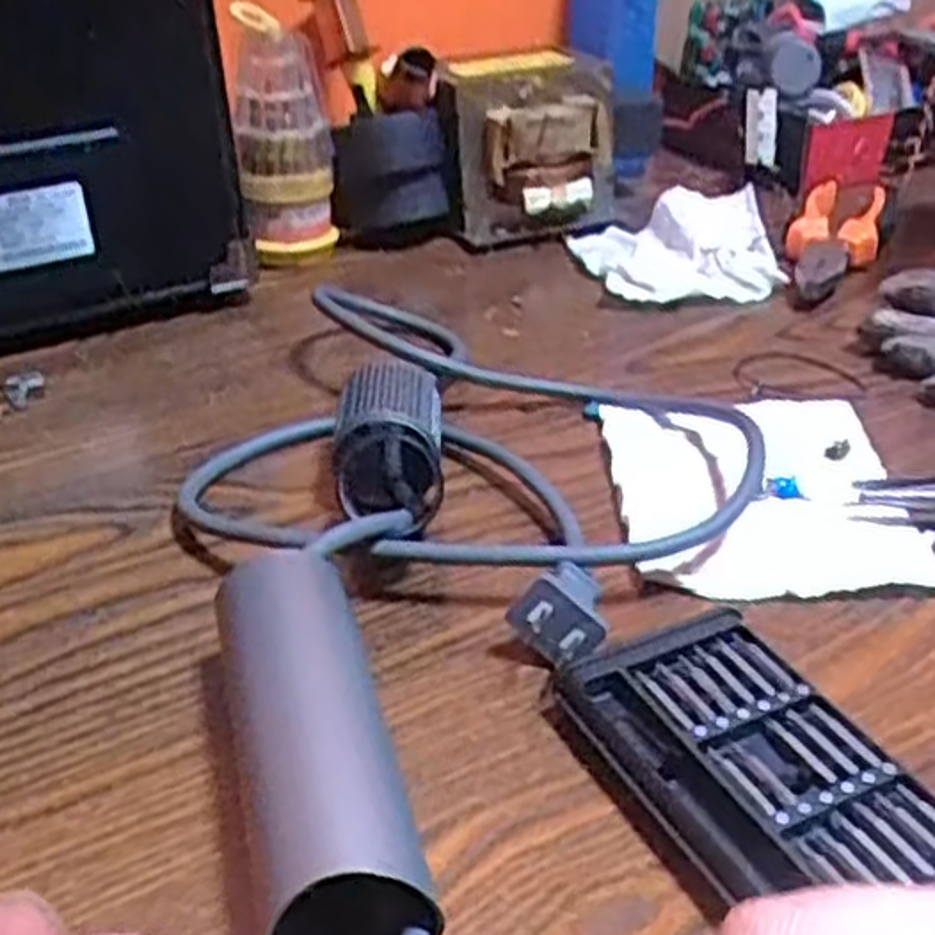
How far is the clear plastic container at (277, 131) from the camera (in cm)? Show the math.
Edges: (256, 4), (284, 260)
Physical size ≈ 12.1 cm
Size in pixels = sqrt((284 - 256)^2 + (260 - 4)^2) = 258 px
Focal length ≈ 1180 px
Depth = focal length * physical size / size in pixels = 1180 * 12.1 / 258 = 55.3 cm
